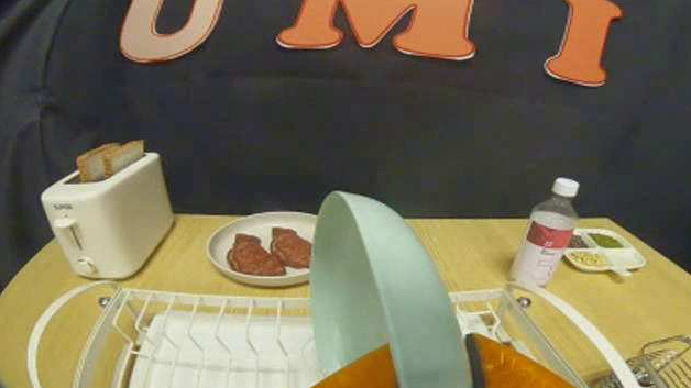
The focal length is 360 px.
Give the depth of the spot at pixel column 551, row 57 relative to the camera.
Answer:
About 21 inches
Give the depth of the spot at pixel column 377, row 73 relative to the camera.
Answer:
About 23 inches
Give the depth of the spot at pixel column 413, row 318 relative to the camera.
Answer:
About 4 inches
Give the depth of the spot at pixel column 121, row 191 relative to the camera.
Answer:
About 16 inches
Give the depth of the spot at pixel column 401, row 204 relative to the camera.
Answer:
About 27 inches
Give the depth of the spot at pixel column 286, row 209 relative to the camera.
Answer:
About 27 inches
